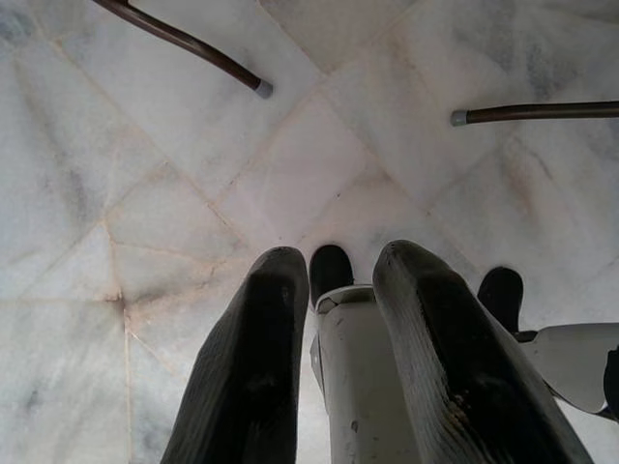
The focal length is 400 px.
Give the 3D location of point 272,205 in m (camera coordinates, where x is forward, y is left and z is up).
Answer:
(0.679, 0.070, 0.043)

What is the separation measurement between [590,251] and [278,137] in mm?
586

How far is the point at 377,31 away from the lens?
68.5 centimetres

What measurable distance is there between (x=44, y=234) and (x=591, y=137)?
976mm

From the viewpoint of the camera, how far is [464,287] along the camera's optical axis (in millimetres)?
76

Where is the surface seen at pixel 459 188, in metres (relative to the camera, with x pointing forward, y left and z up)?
(0.693, -0.258, 0.073)

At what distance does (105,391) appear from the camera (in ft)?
2.217

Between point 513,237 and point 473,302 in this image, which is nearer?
point 473,302

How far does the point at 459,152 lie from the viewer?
68.9cm

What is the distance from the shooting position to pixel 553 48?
2.292ft

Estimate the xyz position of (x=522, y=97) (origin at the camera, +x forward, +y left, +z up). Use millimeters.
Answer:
(693, -370, 235)

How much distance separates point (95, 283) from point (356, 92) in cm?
55.9

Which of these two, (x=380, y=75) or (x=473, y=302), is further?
(x=380, y=75)

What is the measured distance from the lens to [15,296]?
2.218 ft

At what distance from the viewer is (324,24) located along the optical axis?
682mm

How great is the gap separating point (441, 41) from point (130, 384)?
80.5 centimetres

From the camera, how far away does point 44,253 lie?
2.223 ft

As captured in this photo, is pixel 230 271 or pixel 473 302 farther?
pixel 230 271

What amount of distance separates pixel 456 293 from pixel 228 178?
0.638 meters

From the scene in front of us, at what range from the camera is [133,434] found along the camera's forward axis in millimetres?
677

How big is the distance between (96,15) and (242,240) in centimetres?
46.6
